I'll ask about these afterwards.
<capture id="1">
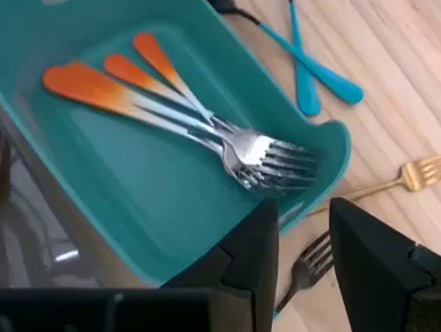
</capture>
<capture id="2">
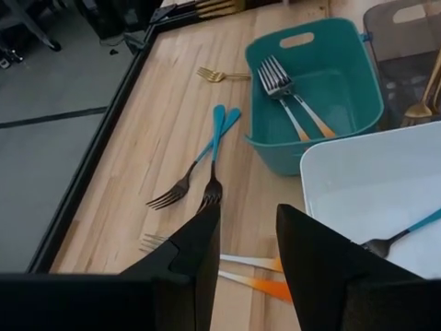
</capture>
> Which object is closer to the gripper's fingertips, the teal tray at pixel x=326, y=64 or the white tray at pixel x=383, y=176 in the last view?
white tray
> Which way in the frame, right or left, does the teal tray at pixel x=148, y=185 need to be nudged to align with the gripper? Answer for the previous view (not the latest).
right
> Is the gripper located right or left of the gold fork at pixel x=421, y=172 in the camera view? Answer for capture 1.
left
